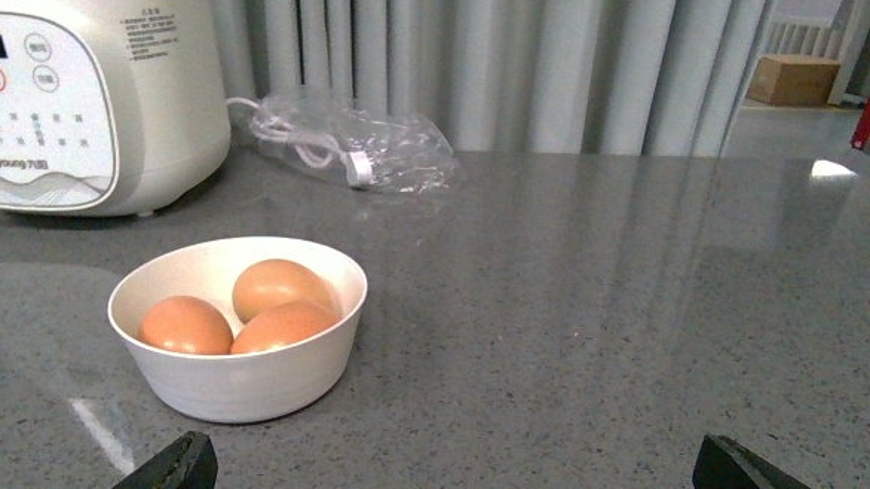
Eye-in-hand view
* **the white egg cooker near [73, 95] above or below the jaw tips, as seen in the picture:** Above
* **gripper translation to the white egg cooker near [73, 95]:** Left 0.224 metres, then up 0.002 metres, then forward 0.335 metres
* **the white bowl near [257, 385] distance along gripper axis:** 0.121 metres
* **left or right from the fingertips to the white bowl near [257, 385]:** Left
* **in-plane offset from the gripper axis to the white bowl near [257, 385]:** Left 0.065 metres, then down 0.076 metres
